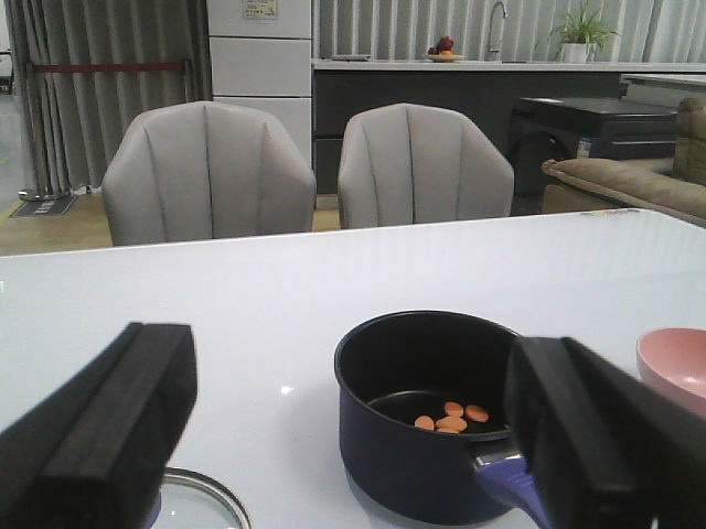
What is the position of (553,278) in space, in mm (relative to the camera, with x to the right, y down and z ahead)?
(291, 56, 792)

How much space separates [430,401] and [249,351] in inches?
7.99

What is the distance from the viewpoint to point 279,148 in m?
1.32

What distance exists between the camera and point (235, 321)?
2.130ft

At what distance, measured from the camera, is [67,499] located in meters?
0.07

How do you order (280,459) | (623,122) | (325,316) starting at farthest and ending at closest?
(623,122) → (325,316) → (280,459)

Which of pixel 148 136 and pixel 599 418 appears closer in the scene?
pixel 599 418

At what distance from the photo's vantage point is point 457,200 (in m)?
1.45

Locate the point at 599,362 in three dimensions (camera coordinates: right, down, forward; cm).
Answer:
(4.0, 2.0, 8.9)

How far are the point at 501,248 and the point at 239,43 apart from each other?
2440 millimetres

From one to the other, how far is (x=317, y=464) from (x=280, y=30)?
2.84m

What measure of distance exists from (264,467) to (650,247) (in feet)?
2.55

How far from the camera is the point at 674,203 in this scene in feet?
4.94

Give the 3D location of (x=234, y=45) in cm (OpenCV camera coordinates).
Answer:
(-64.2, -104.4, 292.2)

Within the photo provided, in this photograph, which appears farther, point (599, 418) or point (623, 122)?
point (623, 122)

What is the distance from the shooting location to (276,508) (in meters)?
0.39

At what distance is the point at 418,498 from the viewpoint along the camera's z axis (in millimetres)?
370

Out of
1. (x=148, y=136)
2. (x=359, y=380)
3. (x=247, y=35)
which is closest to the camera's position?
(x=359, y=380)

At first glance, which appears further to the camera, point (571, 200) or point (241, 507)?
point (571, 200)

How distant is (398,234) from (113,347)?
34.24 inches

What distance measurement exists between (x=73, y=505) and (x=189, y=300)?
0.65 meters

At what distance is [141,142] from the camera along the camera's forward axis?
1.24 meters

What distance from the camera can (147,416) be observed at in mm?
80
